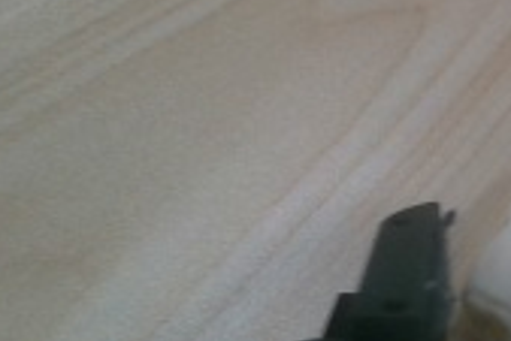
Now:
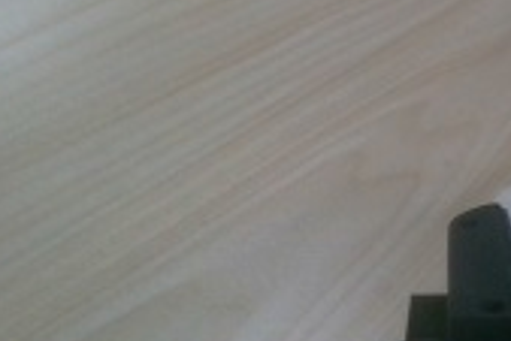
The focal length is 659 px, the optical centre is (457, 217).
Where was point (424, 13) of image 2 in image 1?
out of view
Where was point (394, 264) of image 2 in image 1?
[384, 168]
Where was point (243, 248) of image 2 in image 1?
[89, 148]
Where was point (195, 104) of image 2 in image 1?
out of view
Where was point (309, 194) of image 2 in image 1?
[224, 45]
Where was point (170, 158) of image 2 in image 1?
out of view
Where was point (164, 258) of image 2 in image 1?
out of view
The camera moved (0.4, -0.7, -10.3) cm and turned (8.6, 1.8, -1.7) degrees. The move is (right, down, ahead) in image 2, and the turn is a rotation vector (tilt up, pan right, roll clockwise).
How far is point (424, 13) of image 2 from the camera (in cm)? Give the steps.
Same point in image 1: out of view, so can't triangulate
Estimated depth ≈ 30.2 cm
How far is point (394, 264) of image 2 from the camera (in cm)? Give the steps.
Same point in image 1: (384, 168)
Lens distortion: small
Corrected for the turn = (384, 168) rotated by (-8.6, -1.8, 1.7) degrees = (363, 265)
Parallax in x = 363 - 394 = -31 px
Pixels from centre = 363 - 457 = -94 px
Depth = (focal length * move right - pixels from centre * move ahead) / parallax = (659 * 0.4 - (-94) * (-10.3)) / (-31) = (263.6 - 968.2) / (-31) = -704.6 / (-31) = 22.7 cm
